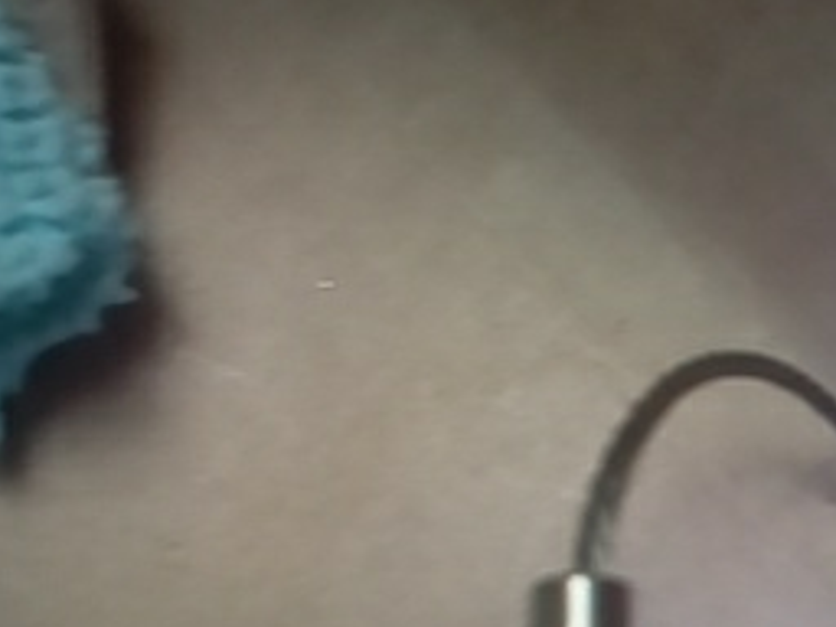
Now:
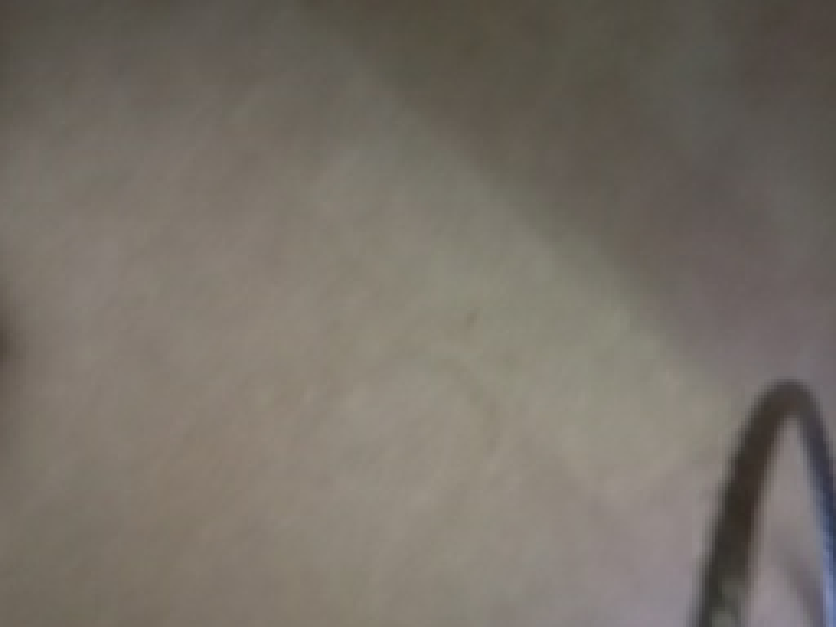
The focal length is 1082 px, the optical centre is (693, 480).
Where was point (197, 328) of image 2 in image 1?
[364, 321]
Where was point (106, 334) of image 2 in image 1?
[278, 323]
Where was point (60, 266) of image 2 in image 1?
[237, 257]
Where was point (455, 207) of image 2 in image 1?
[609, 221]
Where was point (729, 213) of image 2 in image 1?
out of view
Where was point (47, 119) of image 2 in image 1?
[227, 119]
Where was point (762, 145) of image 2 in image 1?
out of view
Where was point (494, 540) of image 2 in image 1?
[635, 532]
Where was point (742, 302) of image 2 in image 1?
out of view
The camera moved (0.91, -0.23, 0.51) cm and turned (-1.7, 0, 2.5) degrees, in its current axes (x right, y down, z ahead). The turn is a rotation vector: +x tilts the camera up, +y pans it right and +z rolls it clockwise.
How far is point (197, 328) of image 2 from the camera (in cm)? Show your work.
Match in image 1: (364, 321)
Lens distortion: small
With the camera's turn undone = (364, 321) rotated by (1.7, 0, -2.5) degrees = (355, 303)
Shift in x = 355 - 197 = 158 px
Pixels from centre = 355 - 693 = -338 px
Depth = (focal length · move right - pixels from centre · move ahead) / shift = (1082 · 0.91 - (-338) · 0.51) / 158 = (984.62 - (-172.38)) / 158 = 1157 / 158 = 7.3 cm
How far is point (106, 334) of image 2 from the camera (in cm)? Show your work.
Match in image 1: (278, 323)
Lens distortion: too large to triangulate
Estimated depth ≈ 7.0 cm
